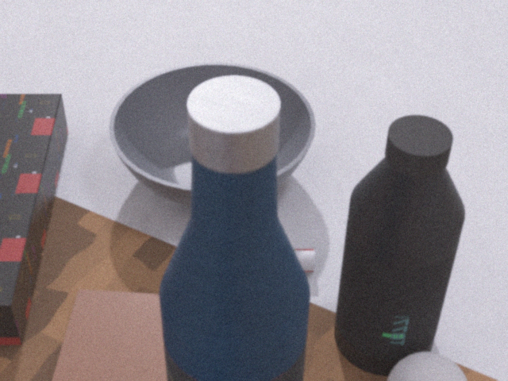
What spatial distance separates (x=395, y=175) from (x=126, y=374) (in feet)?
0.61

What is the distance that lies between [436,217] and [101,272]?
0.22 metres

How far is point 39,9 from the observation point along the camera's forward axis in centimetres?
75.4

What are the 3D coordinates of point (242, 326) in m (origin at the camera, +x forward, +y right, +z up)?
(0.313, -0.004, -0.050)

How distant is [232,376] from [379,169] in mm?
134

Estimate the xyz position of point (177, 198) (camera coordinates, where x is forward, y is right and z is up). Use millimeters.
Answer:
(531, -48, -5)

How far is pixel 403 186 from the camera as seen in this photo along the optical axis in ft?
1.30

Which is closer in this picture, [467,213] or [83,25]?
[467,213]

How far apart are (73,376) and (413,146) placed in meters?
0.22

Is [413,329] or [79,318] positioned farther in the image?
[79,318]

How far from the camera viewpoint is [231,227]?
29.3cm

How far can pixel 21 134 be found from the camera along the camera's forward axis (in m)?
0.57

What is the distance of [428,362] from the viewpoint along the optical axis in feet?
1.42

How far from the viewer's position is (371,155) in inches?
24.15

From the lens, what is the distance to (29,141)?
22.16 inches

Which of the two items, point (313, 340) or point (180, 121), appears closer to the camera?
point (313, 340)

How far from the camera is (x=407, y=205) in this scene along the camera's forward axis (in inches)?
15.71
